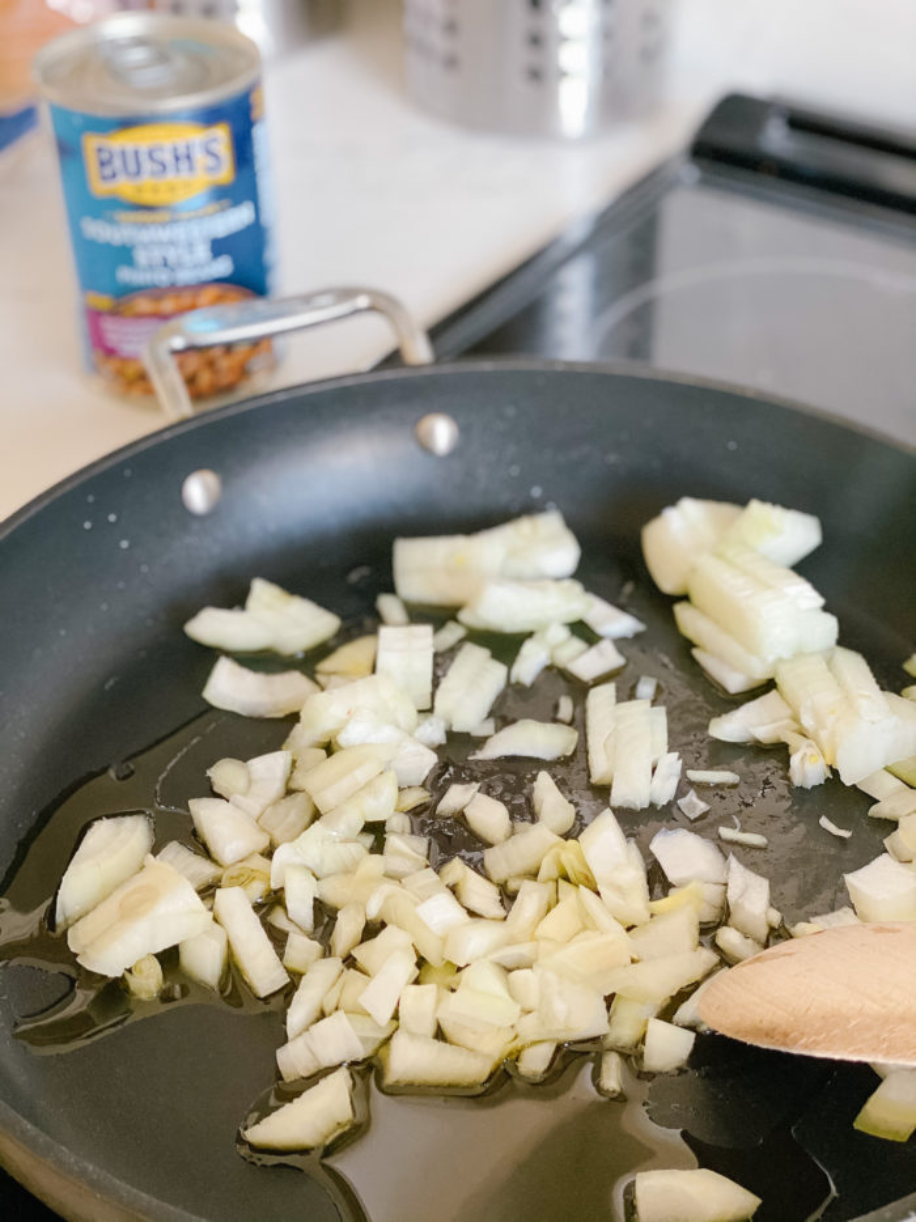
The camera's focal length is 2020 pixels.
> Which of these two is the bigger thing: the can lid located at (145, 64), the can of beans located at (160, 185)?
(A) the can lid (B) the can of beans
(B)
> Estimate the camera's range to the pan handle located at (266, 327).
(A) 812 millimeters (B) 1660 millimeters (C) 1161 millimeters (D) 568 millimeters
(D)
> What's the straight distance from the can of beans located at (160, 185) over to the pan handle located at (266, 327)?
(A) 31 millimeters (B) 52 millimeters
(B)
